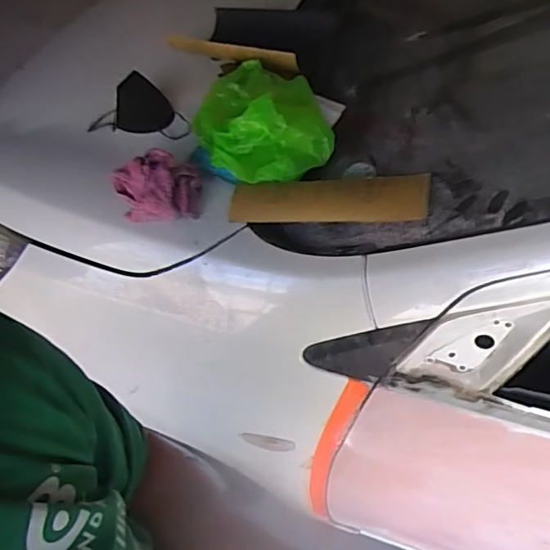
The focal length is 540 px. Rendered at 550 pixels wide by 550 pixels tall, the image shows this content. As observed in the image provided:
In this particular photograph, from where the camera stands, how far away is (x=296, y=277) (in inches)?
29.27

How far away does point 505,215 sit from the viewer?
636mm

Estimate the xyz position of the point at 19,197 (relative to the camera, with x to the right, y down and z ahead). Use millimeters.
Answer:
(-441, -133, 934)

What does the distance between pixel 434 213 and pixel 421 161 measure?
11.2 cm

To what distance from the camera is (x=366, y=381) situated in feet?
2.487

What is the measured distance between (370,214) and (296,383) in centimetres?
27.7

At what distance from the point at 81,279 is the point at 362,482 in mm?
594

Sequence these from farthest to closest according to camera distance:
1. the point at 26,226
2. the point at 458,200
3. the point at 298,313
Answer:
the point at 26,226
the point at 298,313
the point at 458,200

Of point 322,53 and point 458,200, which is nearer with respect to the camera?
point 458,200

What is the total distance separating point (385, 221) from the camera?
71.9 cm

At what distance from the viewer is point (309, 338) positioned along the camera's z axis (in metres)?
0.759

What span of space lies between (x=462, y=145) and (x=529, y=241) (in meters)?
0.194

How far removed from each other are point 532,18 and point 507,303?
1.648ft

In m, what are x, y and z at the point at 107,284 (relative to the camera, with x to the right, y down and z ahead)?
(-0.277, 0.016, 0.895)

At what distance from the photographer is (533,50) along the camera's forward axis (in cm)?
79.8

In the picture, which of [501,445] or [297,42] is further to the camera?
[297,42]

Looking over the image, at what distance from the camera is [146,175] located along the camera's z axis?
804mm

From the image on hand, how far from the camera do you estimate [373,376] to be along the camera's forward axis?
75.1 centimetres

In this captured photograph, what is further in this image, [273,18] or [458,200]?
[273,18]

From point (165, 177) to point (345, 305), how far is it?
0.325m

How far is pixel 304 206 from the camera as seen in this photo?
2.526 ft

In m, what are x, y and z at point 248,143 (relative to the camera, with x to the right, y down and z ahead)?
(-0.040, -0.200, 0.823)

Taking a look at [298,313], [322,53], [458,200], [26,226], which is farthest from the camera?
[322,53]
